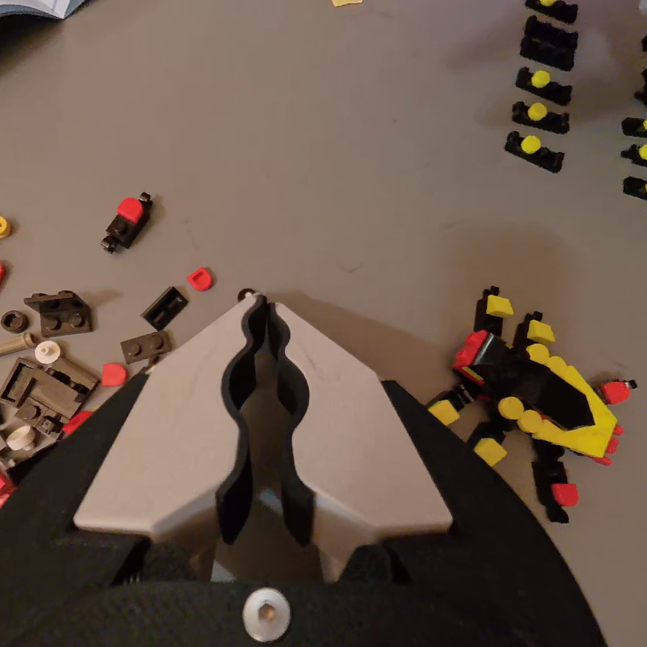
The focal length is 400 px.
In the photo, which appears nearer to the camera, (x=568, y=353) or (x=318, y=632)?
(x=318, y=632)

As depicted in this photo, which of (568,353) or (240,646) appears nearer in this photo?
(240,646)

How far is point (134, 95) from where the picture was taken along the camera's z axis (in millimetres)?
163

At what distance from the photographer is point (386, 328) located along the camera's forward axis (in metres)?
0.166

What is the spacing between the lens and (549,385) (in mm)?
152

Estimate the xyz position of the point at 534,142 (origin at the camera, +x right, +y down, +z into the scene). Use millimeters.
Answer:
(95, -83, 204)

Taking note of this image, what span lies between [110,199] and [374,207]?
109 mm

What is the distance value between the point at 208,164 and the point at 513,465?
172 millimetres

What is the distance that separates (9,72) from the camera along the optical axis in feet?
0.495

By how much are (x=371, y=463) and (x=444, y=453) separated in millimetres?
15

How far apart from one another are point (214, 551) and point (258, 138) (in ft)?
0.537

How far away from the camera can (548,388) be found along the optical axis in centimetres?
15.2

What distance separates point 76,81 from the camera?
158 millimetres

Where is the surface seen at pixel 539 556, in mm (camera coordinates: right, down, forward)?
(32, 36, 64)

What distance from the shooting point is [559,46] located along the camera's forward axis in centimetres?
23.3

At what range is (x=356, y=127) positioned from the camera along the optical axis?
0.620 ft

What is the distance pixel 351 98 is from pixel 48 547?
20.2cm

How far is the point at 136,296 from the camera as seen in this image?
0.141m

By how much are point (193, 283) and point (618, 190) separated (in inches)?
8.29

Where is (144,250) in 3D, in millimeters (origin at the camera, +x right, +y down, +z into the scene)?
(-71, -28, 147)
